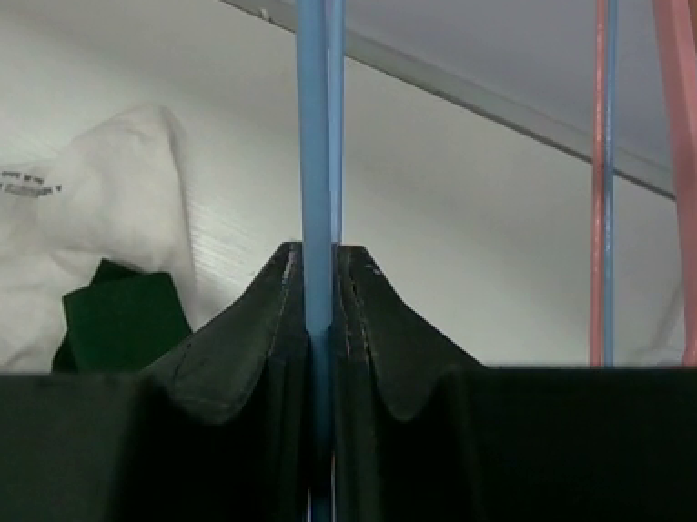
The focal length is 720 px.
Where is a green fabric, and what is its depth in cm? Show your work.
Position in the image: (128, 321)
Opposite edges: (66, 315), (184, 319)
Span in the image = sqrt((184 - 66)^2 + (319 - 315)^2) = 118 px
Real span ≈ 7.9 cm
Depth = focal length * real span / span in the image = 720 * 7.9 / 118 = 48.2 cm
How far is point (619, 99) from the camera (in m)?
0.574
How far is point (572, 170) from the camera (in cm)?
62.0
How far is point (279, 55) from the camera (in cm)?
64.7
